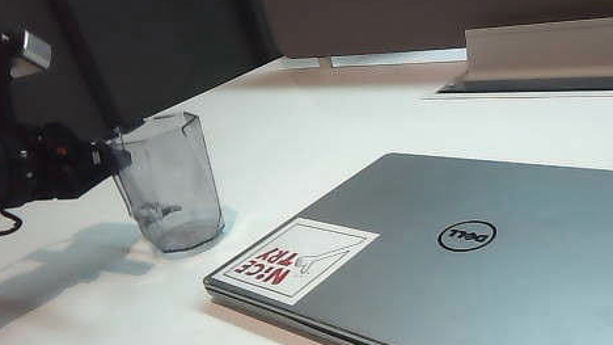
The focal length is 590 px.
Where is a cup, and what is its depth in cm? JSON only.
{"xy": [174, 185], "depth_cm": 49.2}
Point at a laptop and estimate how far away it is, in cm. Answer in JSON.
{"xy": [538, 280], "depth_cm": 34.5}
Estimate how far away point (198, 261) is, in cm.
51.0
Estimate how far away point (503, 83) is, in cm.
74.4
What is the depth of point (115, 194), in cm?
70.5
